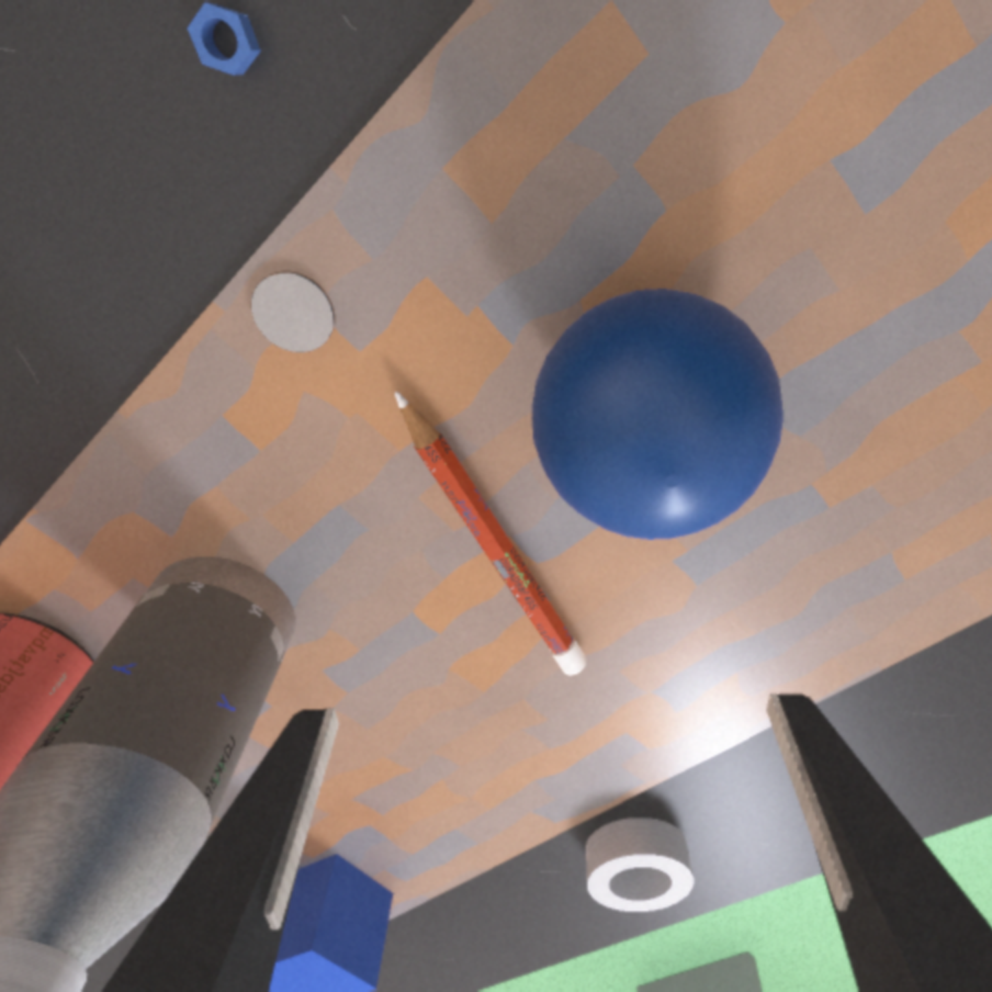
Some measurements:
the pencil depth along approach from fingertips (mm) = 105
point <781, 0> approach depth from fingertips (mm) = 111
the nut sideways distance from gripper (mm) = left: 81
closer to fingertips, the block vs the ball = ball
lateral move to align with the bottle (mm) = left: 113
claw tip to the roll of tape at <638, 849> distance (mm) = 245
